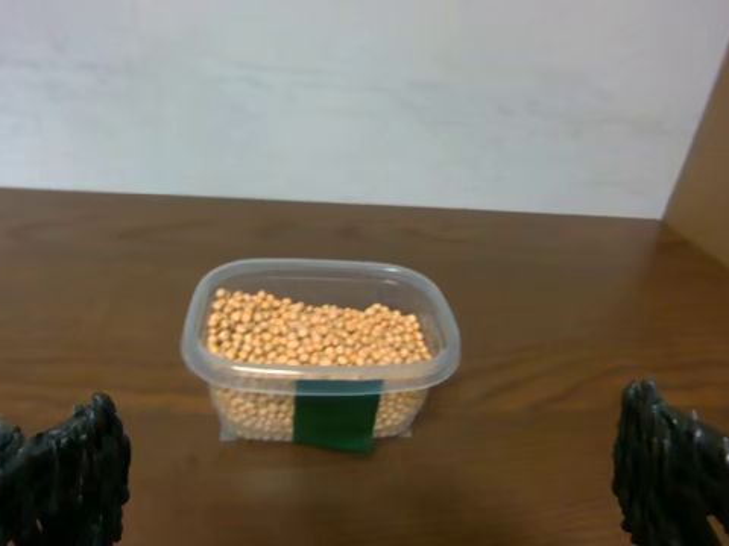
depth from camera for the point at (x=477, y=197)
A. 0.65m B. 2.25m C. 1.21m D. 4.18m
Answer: A
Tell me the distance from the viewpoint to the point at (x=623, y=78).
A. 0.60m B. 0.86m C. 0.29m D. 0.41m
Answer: A
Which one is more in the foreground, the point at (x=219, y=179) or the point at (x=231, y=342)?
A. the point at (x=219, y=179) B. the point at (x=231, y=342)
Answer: B
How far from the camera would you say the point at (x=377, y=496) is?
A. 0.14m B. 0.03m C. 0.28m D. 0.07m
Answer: C
